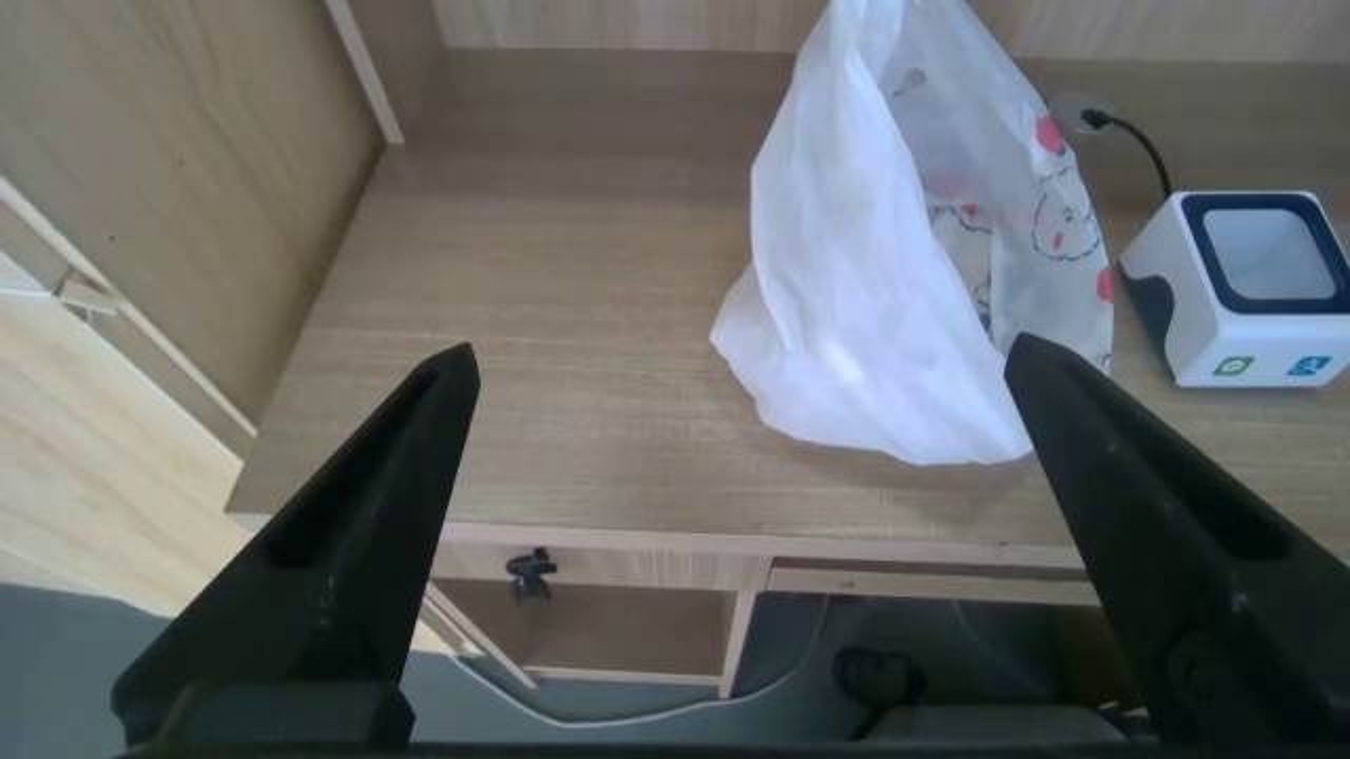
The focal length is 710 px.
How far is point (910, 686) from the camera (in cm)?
98.5
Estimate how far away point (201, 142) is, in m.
0.394
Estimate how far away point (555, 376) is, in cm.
43.3
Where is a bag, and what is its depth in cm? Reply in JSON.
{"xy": [924, 235], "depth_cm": 35.0}
